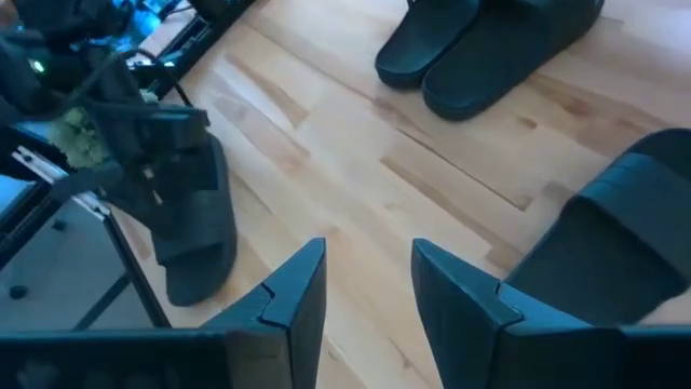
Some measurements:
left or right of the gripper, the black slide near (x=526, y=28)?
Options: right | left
right
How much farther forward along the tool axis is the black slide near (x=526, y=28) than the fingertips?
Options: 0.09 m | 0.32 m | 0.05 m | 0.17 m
0.32 m
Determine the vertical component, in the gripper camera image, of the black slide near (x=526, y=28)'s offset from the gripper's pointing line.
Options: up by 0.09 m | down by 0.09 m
up by 0.09 m
